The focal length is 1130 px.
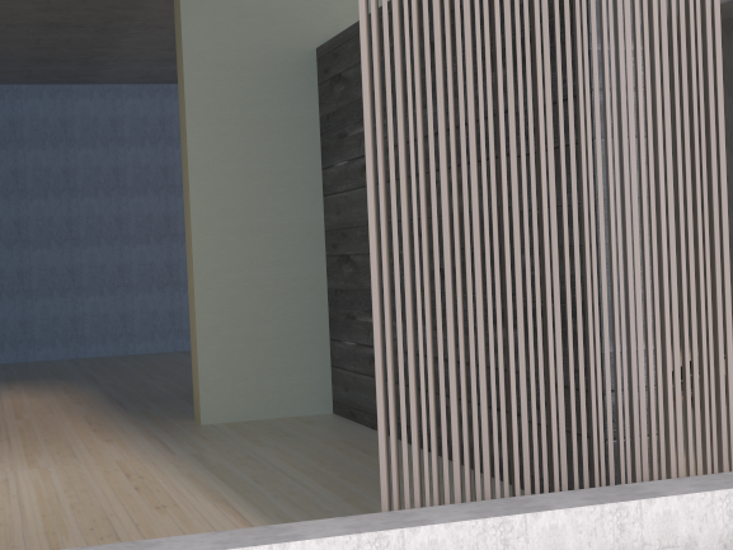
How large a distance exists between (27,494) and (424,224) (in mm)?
2470

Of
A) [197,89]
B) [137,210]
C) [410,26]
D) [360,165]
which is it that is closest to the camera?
[410,26]

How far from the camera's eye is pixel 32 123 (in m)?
11.1

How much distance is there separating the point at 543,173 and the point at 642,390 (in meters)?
0.68

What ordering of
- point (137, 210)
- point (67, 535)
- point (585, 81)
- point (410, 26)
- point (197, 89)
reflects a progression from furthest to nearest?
1. point (137, 210)
2. point (197, 89)
3. point (410, 26)
4. point (67, 535)
5. point (585, 81)

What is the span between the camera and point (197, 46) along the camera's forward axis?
251 inches

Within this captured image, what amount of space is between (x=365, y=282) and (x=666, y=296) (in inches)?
113

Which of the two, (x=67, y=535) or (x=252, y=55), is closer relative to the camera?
(x=67, y=535)

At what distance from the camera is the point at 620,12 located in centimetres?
320

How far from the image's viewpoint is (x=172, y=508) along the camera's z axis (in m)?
4.25

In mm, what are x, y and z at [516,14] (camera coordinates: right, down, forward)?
(406, -708, 3097)

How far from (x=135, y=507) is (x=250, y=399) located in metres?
2.20

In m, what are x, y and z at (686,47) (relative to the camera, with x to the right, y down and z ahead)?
(0.93, -0.66, 3.34)

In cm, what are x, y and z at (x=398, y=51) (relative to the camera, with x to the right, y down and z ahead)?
(8, -59, 298)

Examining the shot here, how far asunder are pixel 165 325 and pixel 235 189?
5.38 m

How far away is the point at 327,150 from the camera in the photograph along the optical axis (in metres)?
6.50

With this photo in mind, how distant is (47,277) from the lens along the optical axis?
1116 centimetres

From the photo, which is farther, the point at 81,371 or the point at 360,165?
the point at 81,371

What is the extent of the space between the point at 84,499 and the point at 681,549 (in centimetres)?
244

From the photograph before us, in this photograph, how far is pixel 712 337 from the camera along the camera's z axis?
3.31 m

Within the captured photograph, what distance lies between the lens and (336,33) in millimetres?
6636

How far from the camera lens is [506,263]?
3090 mm

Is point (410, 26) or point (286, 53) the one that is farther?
point (286, 53)
